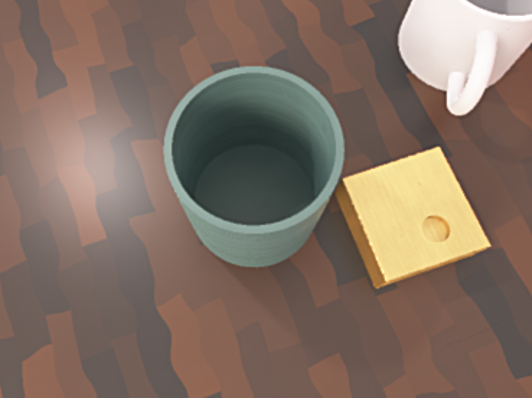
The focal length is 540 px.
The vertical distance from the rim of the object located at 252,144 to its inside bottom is 3.7 inches.
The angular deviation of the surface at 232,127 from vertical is 1 deg.
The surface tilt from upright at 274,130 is 1 deg.
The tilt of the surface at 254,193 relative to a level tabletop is 0 deg.
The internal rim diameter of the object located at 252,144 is 3.0 inches.
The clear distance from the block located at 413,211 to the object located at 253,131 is 0.4 inches.
